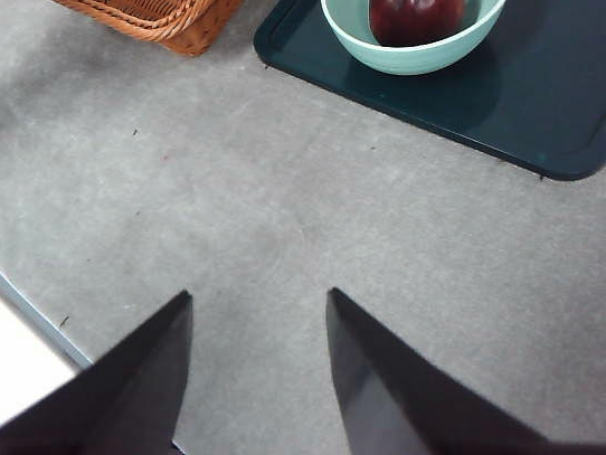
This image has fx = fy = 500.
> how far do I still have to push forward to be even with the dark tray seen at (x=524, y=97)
219 millimetres.
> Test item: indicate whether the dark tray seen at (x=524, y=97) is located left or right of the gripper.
Right.
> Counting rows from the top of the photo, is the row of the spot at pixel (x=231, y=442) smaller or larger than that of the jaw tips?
Larger.
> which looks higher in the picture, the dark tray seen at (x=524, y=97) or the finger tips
The dark tray seen at (x=524, y=97).
